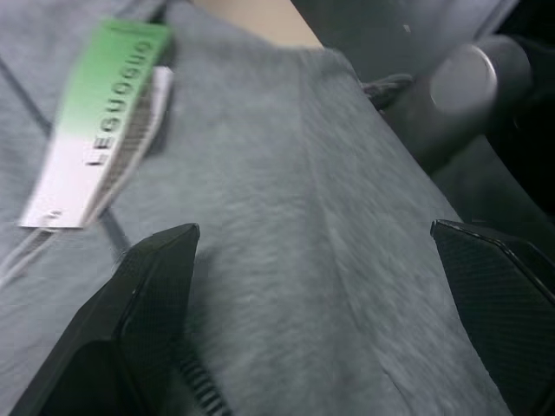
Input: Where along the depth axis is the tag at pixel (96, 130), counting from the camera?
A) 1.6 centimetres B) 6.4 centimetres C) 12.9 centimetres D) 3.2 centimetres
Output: C) 12.9 centimetres
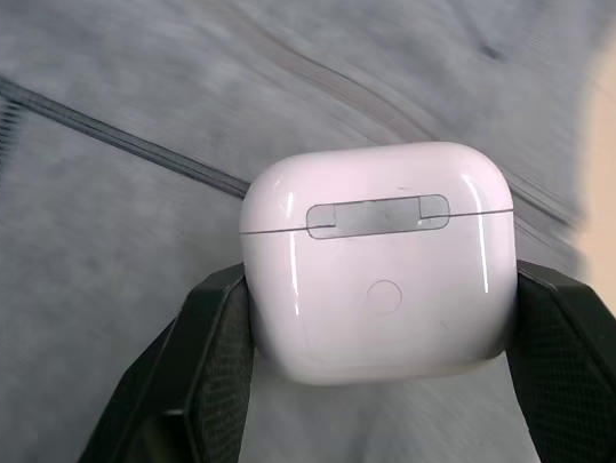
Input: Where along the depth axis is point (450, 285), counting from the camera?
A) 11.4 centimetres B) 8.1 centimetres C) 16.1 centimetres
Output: B) 8.1 centimetres
